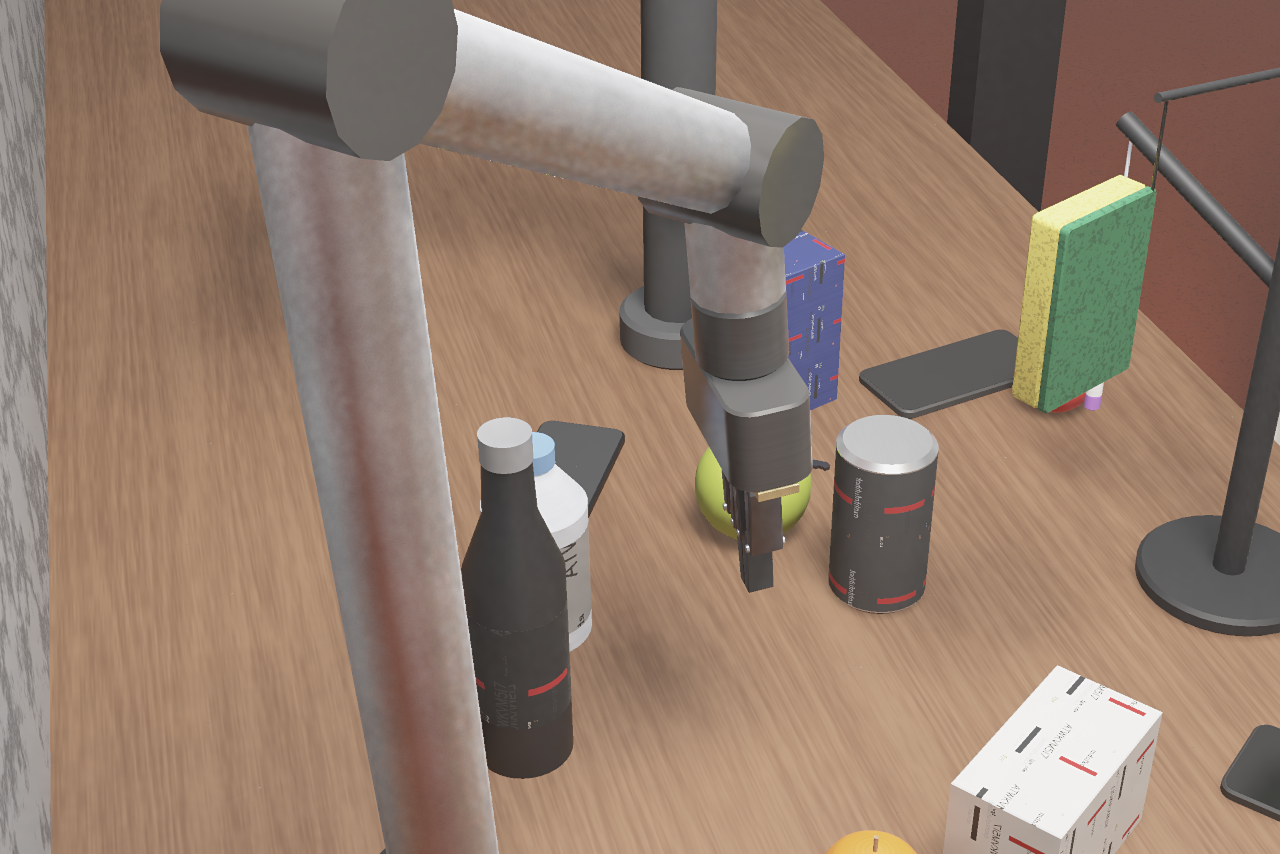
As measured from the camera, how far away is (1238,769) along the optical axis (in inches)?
42.21

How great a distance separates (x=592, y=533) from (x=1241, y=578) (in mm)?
447

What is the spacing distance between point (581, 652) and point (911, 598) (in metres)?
0.22

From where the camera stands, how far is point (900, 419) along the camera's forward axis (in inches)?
46.68

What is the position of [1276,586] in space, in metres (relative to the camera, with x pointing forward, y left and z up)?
(1.207, -0.427, -0.107)

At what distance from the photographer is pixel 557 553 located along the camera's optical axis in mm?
1025

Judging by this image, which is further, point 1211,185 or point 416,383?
point 1211,185

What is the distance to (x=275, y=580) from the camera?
1.25 meters

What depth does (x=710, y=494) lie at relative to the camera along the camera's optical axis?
124.6 cm

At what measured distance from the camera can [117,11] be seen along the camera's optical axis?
2.17m

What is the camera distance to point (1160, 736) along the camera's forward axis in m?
1.11

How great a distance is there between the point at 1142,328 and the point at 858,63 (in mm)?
615

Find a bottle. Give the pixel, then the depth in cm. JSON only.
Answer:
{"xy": [517, 613], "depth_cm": 101.4}

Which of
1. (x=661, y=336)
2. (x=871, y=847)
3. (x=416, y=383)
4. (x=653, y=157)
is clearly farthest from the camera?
(x=661, y=336)

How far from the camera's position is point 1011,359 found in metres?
1.46

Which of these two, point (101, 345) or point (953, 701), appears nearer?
point (953, 701)

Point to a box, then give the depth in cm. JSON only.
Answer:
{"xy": [1057, 774], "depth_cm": 96.4}

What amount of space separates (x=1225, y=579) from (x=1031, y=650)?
150 mm

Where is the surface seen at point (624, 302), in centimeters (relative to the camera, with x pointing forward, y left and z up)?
(149.7, 1.3, 10.4)
